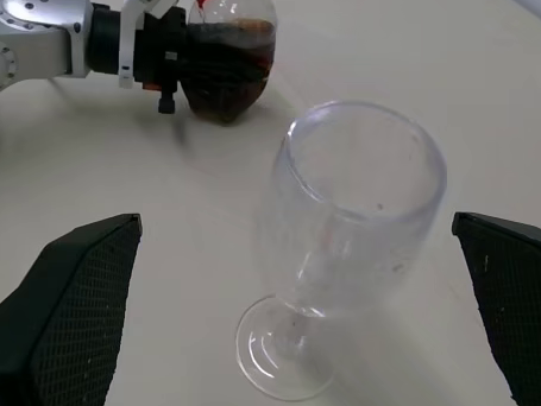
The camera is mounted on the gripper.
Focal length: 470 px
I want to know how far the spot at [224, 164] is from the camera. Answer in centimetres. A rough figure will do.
39
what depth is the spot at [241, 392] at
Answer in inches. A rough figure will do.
11
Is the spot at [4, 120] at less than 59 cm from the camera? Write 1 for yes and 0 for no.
1
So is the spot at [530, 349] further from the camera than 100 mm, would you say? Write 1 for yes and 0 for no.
0
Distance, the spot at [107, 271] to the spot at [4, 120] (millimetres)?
361
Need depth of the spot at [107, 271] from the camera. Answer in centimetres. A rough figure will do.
8
